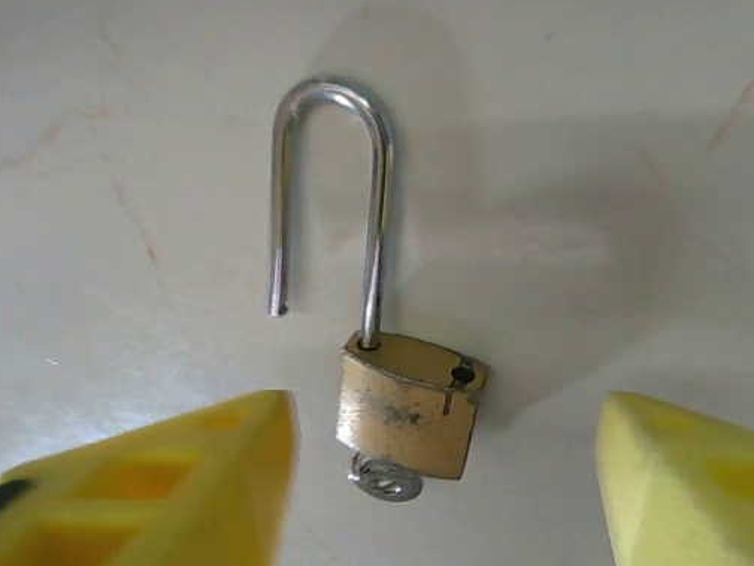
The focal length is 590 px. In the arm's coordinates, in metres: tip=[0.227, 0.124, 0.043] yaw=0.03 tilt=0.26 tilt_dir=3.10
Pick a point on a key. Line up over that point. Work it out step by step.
Key: pixel (385, 481)
Where the gripper would land: (484, 315)
Gap right in the picture ≈ -0.020 m
Gap up in the picture ≈ -0.047 m
Picture right, in the arm's axes = (cos(yaw), sin(yaw)) = (cos(0.03), sin(0.03)) = (1.000, 0.030)
Picture up, in the arm's axes = (-sin(yaw), cos(yaw)) = (-0.030, 1.000)
Move = gap right × picture right + gap up × picture up = -0.020 × (1.000, 0.030) + (-0.047) × (-0.030, 1.000) = (-0.019, -0.048) m
New position = tip + move = (0.227, 0.124) + (-0.019, -0.048) = (0.208, 0.076) m
Length of the move = √((-0.019)² + (-0.048)²) = 0.052 m
Lined up to begin with (within 0.02 m)? 0.052 ≥ 0.02, so no
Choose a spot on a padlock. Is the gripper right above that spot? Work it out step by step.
Padlock: pixel (408, 412)
Where the gripper would land: (484, 315)
Gap right in the picture ≈ -0.013 m
Gap up in the picture ≈ -0.020 m
Picture right, in the arm's axes = (cos(yaw), sin(yaw)) = (cos(0.03), sin(0.03)) = (1.000, 0.030)
Picture up, in the arm's axes = (-sin(yaw), cos(yaw)) = (-0.030, 1.000)
Move = gap right × picture right + gap up × picture up = -0.013 × (1.000, 0.030) + (-0.020) × (-0.030, 1.000) = (-0.012, -0.020) m
New position = tip + move = (0.227, 0.124) + (-0.012, -0.020) = (0.215, 0.104) m
Length of the move = √((-0.012)² + (-0.020)²) = 0.023 m
Lined up (within 0.02 m)? 0.023 ≥ 0.02, so no
